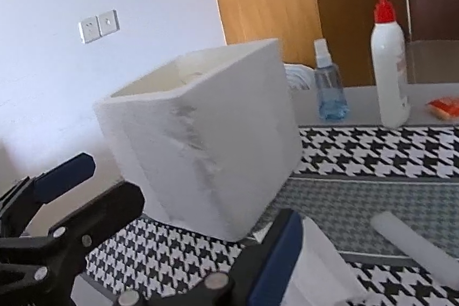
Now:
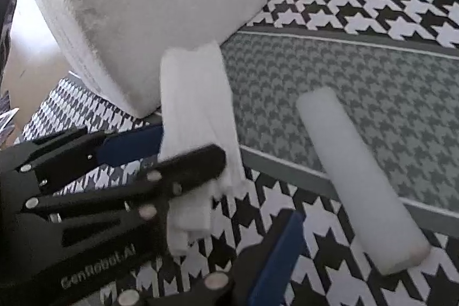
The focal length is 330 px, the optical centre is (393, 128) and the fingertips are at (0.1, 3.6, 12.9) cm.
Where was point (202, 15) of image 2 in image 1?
[271, 165]
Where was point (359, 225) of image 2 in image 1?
[435, 273]
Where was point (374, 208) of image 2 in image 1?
[441, 263]
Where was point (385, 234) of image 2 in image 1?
[450, 272]
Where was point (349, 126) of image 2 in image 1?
[409, 229]
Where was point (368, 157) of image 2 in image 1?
[427, 241]
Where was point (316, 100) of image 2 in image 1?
[383, 219]
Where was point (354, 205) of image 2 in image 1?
[428, 265]
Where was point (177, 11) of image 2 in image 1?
[258, 163]
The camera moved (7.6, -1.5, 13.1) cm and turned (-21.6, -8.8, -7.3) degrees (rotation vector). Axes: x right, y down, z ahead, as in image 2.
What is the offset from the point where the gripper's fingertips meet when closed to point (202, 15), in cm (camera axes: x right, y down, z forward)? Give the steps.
Match in image 1: (271, 165)
Lens distortion: too large to triangulate
Depth by eye ≈ 22.2 cm
Right of the camera ≈ -15.3 cm
Down from the camera ≈ -9.0 cm
From the fingertips = (right, down, depth) - fingertips = (-15.3, -9.0, 22.2) - (0.1, 3.6, 12.9) = (-15.4, -12.6, 9.3) cm
Between the fingers? no
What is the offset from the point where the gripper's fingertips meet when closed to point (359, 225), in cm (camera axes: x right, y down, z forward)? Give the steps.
Match in image 1: (435, 273)
Lens distortion: large, but it has little effect on this depth
Without the rotation = (435, 273) rotated by (21.6, 8.8, 7.3) degrees = (472, 149)
Shift in x = 472 - 359 = 113 px
Pixels from centre = 472 - 393 = 79 px
Depth = (focal length × move right - pixels from centre × move ahead) / shift = (330 × 7.6 - 79 × 13.1) / 113 = (2508 - 1034.9) / 113 = 1473.1 / 113 = 13.0 cm
Right of the camera ≈ -1.4 cm
Down from the camera ≈ 4.0 cm
From the fingertips = (right, down, depth) - fingertips = (-1.4, 4.0, 13.0) - (0.1, 3.6, 12.9) = (-1.5, 0.4, 0.1) cm
Between the fingers? yes
